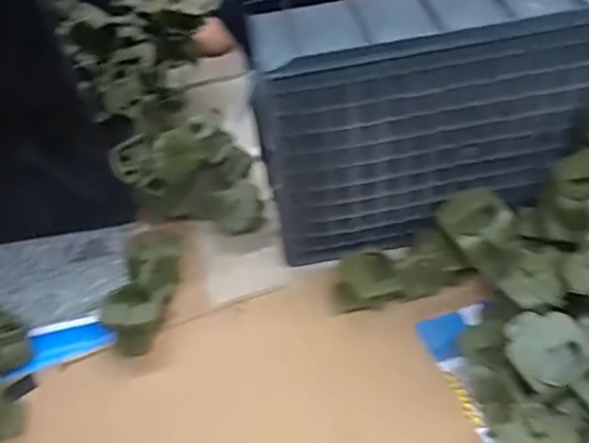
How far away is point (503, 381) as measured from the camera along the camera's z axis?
663mm

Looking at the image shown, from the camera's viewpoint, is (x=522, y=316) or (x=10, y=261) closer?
(x=522, y=316)

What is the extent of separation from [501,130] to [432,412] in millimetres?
348

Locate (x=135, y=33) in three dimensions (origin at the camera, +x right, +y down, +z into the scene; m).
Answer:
(-0.286, -0.338, 1.034)

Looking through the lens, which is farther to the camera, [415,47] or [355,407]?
[355,407]

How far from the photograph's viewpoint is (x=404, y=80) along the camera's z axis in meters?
0.648

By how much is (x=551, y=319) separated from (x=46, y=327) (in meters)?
0.662

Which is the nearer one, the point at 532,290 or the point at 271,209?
the point at 532,290

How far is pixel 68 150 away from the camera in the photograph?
100.3 centimetres

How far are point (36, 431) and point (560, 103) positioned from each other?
75.2 centimetres

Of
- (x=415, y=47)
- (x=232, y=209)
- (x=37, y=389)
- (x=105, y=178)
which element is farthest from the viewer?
(x=105, y=178)

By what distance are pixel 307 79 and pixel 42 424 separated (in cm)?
53.3

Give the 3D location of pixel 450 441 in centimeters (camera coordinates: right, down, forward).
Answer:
(18.0, 25.2, 68.6)

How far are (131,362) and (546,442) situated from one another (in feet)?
1.655

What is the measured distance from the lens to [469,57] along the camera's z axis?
0.638m

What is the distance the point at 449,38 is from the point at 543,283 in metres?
0.294

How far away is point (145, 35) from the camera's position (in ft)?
3.460

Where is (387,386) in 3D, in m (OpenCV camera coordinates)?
(0.114, 0.201, 0.731)

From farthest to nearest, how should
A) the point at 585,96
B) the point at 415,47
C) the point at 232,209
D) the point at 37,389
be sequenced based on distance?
the point at 232,209 → the point at 37,389 → the point at 585,96 → the point at 415,47

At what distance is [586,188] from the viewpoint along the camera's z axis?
26.63 inches

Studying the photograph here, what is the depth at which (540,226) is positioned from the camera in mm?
731

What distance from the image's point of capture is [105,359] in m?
0.784

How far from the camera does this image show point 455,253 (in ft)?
2.451
